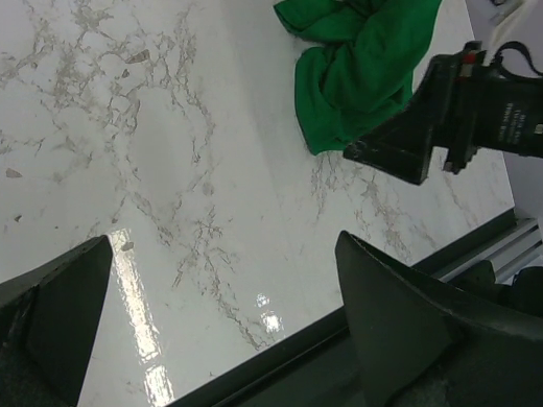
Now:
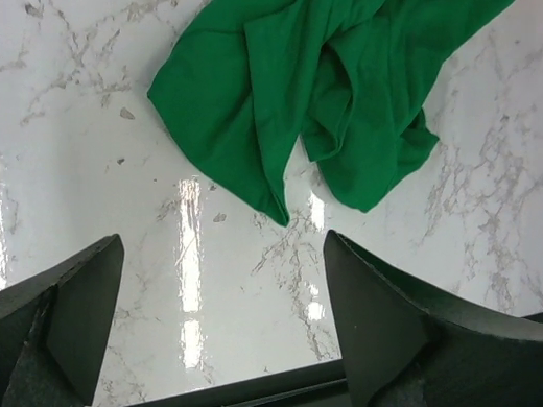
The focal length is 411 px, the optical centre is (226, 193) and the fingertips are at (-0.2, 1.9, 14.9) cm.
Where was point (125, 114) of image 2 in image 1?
[12, 174]
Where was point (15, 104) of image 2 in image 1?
out of view
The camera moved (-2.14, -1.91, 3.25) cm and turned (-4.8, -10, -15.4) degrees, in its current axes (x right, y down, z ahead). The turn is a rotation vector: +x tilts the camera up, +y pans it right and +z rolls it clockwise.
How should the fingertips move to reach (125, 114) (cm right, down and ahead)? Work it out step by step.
In image 1: (12, 174)
Lens distortion: small, but the parallax is too slight for a reliable depth
Depth: about 28.6 cm
Right of the camera = (x - centre x) * depth / focal length = (125 - 226) * 28.6 / 411 = -7.0 cm
Down from the camera = (y - centre y) * depth / focal length = (114 - 193) * 28.6 / 411 = -5.5 cm
From the fingertips = (right, down, depth) - fingertips = (-7.0, -5.5, 28.6) - (-0.2, 1.9, 14.9) = (-6.8, -7.4, 13.7) cm
Is that point where the fingertips would close? no
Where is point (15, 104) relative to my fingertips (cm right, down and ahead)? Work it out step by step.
In image 1: out of view, so can't triangulate
Depth: about 26.0 cm
Right of the camera: about -13.5 cm
Down from the camera: about -5.7 cm
From the fingertips = (right, down, depth) - fingertips = (-13.5, -5.7, 26.0) - (-0.2, 1.9, 14.9) = (-13.3, -7.6, 11.1) cm
Is that point where the fingertips would close? no
